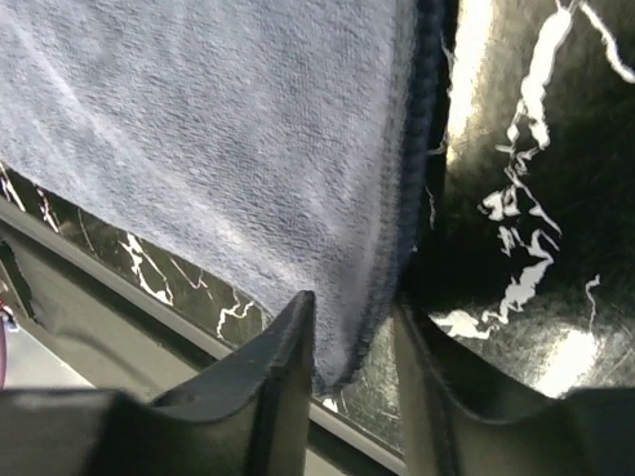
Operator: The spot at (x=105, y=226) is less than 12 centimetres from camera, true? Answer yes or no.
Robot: No.
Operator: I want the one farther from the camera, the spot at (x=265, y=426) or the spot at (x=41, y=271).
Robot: The spot at (x=41, y=271).
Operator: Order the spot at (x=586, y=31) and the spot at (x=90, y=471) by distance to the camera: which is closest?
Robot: The spot at (x=90, y=471).
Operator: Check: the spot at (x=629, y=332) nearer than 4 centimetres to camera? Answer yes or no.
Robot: No.
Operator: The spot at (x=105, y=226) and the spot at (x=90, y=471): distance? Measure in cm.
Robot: Approx. 23.9 centimetres.
